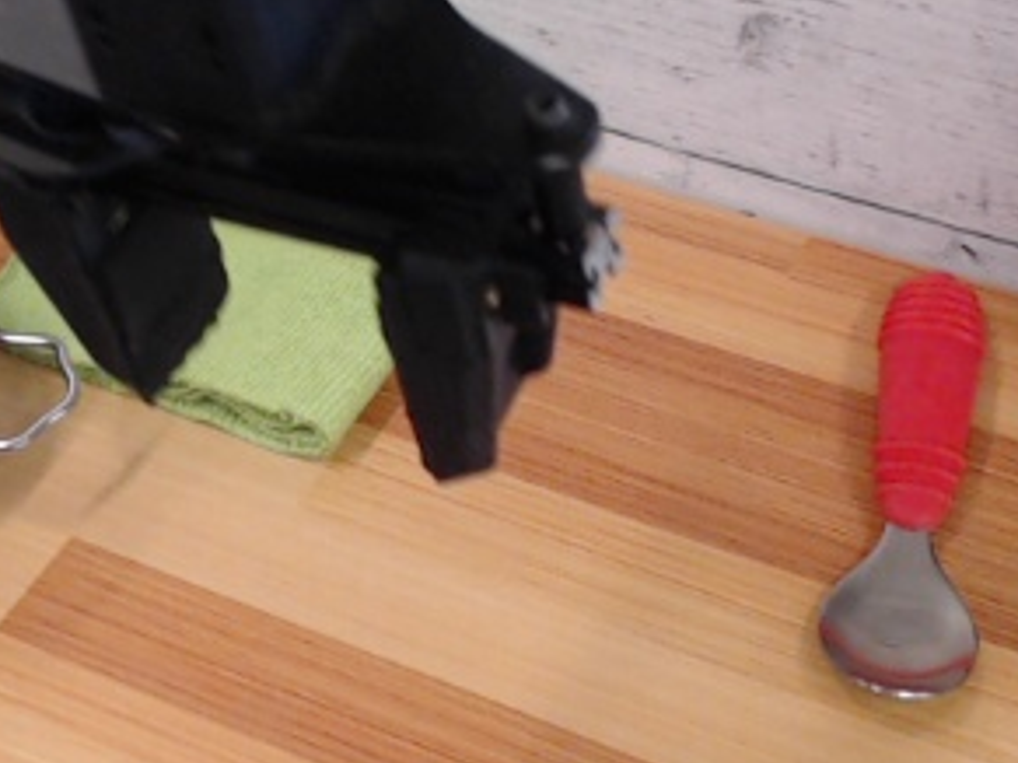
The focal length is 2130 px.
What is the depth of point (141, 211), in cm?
31.3
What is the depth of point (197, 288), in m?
0.33
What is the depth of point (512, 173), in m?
0.26
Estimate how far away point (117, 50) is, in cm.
26.2
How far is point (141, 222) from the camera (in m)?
0.31
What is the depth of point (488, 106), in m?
0.26
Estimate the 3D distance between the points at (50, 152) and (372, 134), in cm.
5.7
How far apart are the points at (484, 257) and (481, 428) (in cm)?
3.3
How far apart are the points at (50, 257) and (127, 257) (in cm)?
1.3
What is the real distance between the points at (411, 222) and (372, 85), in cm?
1.9
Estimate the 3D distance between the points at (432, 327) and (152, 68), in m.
0.05
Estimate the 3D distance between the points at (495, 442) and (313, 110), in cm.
5.7
